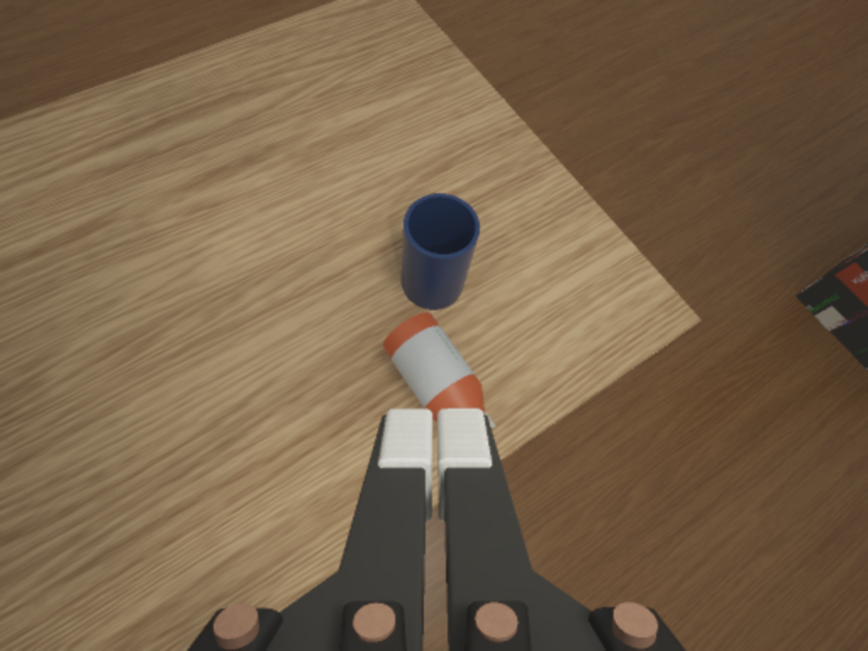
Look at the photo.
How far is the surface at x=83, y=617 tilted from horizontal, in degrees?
0 degrees
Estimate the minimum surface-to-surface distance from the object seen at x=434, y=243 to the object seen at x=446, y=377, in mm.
18 millimetres
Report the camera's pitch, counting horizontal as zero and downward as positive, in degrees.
66 degrees
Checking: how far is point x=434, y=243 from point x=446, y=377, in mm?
142 millimetres
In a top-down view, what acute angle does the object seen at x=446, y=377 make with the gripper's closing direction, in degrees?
56 degrees
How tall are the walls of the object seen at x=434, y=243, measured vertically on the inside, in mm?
94 millimetres
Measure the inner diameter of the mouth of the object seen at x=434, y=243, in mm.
55 millimetres
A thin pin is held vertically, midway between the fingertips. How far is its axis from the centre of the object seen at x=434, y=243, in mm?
224 millimetres
